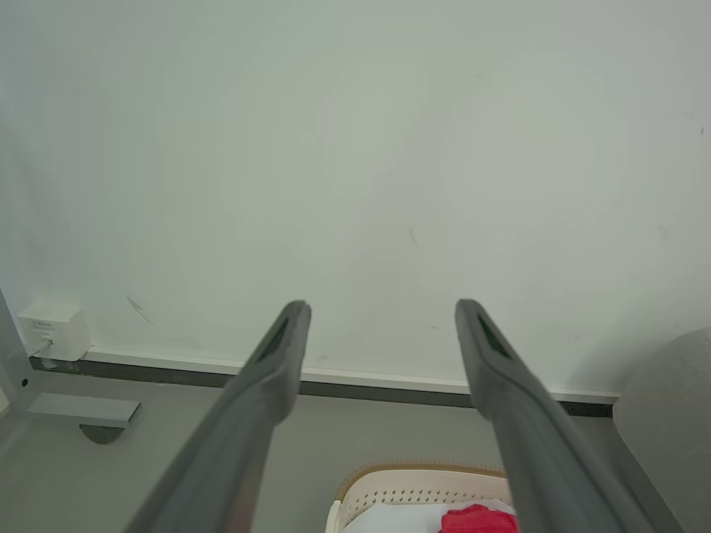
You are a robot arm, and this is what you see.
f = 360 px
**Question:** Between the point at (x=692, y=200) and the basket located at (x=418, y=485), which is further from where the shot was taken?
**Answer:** the point at (x=692, y=200)

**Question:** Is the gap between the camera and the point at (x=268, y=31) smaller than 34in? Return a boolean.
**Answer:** true

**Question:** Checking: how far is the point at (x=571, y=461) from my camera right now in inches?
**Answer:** approx. 2.1in

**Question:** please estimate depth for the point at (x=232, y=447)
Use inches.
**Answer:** approx. 2.6in

